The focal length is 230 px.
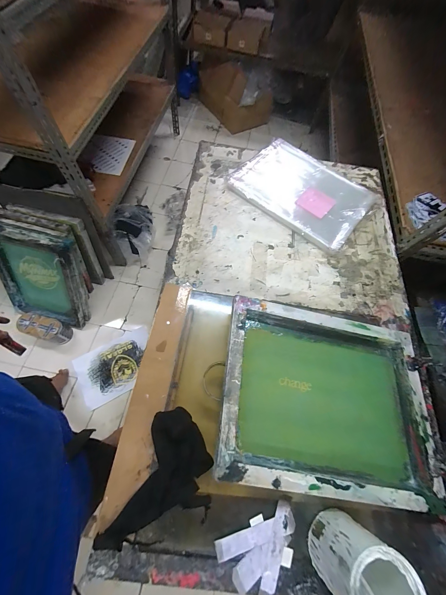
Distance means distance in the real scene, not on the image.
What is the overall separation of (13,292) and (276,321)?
140.7 cm

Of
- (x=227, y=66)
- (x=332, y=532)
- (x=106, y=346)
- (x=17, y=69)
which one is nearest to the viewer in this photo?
(x=332, y=532)

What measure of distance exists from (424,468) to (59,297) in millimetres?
1520

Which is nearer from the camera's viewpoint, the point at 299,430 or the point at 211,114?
the point at 299,430

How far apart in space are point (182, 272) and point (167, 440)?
411 millimetres

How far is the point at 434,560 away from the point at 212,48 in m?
2.81

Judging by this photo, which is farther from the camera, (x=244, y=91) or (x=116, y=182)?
(x=244, y=91)

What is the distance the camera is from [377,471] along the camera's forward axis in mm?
490

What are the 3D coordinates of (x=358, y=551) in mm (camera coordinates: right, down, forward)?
(202, 381, 349)

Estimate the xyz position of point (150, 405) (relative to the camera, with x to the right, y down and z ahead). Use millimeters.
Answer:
(-162, 242, 523)

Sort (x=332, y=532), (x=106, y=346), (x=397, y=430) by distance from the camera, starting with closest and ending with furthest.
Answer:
(x=332, y=532) < (x=397, y=430) < (x=106, y=346)

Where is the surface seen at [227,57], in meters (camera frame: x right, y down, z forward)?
(0.031, -1.822, 1.773)

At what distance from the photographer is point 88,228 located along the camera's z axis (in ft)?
3.81

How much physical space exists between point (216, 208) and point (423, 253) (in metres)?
0.68

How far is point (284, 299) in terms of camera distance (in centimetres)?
66.1

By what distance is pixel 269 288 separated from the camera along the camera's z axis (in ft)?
2.20

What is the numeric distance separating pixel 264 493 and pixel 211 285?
0.49 m

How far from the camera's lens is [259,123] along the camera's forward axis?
207.4 centimetres

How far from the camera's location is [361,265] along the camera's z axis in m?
0.72

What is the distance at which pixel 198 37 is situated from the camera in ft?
5.60

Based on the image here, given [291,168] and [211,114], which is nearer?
[291,168]

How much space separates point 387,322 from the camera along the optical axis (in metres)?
0.65

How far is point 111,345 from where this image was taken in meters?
1.31
